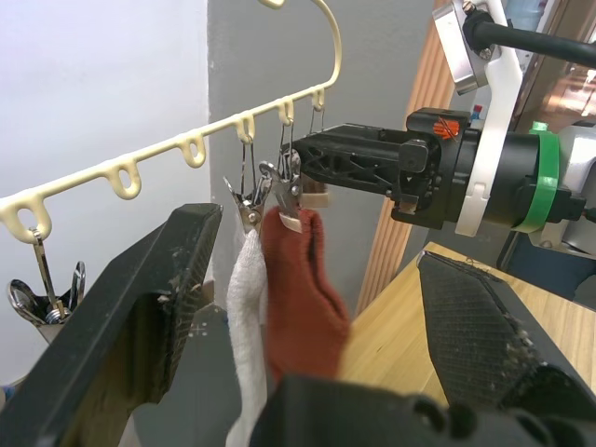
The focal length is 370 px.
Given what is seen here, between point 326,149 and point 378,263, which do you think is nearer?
point 326,149

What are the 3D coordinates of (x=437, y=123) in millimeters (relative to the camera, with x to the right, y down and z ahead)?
(63, -44, 164)

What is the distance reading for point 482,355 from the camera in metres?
0.071

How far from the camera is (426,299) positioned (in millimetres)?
97

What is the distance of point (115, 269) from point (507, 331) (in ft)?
0.239

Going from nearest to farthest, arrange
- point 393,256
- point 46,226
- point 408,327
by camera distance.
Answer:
1. point 46,226
2. point 408,327
3. point 393,256

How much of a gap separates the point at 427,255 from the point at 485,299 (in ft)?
0.091

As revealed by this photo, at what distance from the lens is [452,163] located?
0.529 ft

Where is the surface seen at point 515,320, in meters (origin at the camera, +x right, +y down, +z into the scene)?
(0.041, 0.018, 0.068)

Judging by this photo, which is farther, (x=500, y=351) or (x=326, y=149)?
(x=326, y=149)

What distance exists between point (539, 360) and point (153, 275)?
6.8 centimetres

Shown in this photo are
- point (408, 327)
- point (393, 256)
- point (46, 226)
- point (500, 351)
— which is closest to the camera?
point (500, 351)

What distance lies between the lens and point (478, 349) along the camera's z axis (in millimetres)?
72

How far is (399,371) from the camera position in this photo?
0.355 meters

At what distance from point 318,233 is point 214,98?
32.62 inches

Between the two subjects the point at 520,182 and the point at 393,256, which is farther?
the point at 393,256

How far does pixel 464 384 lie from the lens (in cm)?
7.5

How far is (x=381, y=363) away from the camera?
36.7 centimetres

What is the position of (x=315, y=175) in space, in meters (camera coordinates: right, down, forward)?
(0.009, -0.023, 0.183)

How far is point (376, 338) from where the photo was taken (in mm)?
399

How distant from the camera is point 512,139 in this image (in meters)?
0.158

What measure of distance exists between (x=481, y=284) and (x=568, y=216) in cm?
10.4

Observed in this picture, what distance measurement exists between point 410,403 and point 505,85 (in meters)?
0.148
